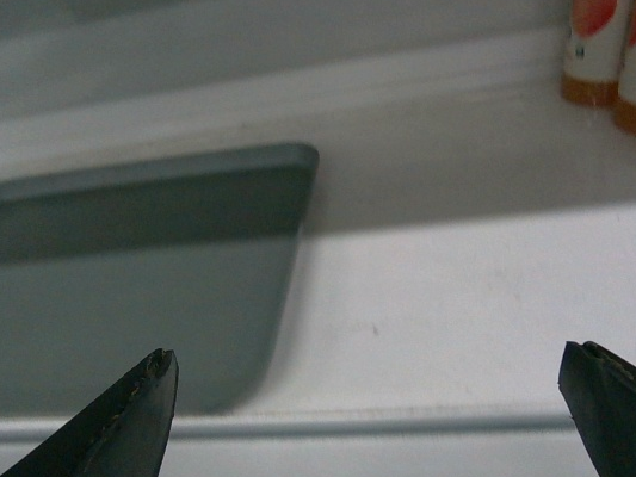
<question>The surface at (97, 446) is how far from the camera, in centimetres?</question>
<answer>7.0</answer>
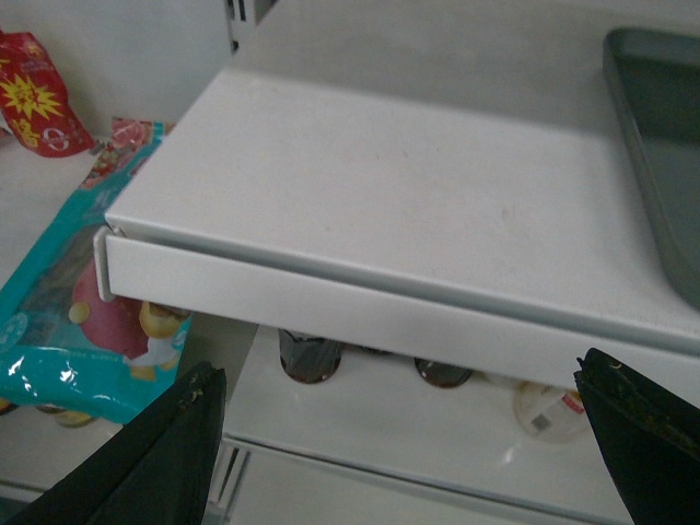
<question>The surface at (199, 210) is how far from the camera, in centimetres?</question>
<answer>20.8</answer>
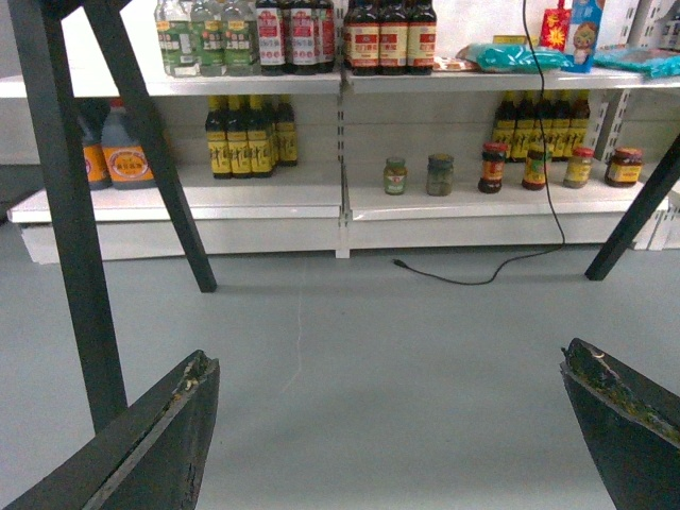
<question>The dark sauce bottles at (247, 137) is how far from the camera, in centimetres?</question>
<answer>128.5</answer>
